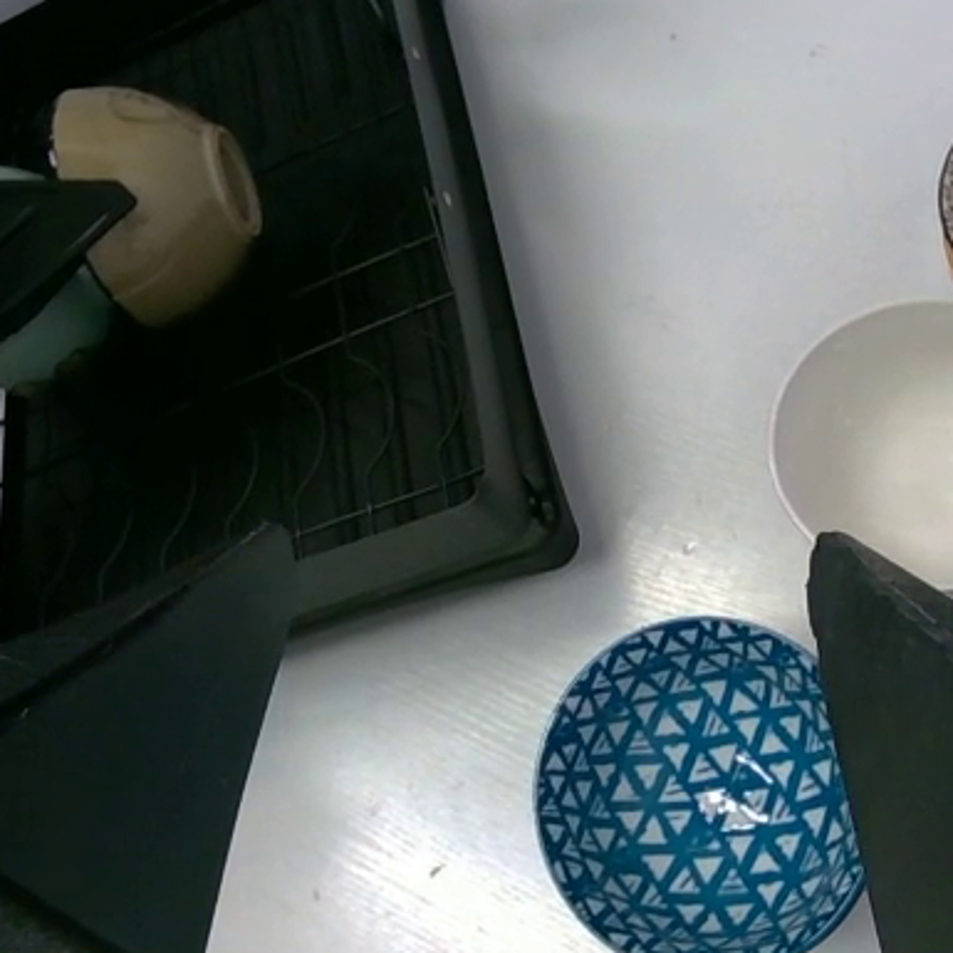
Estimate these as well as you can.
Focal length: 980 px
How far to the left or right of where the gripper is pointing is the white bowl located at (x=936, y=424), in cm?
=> Right by 15.3 cm
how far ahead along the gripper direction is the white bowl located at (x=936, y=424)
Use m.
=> 0.181 m
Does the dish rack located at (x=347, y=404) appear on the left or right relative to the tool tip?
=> Left
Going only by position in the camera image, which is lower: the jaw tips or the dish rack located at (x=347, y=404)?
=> The jaw tips
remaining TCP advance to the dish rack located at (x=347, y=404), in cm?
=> 24.0 cm
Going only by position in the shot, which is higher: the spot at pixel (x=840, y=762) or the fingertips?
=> The fingertips
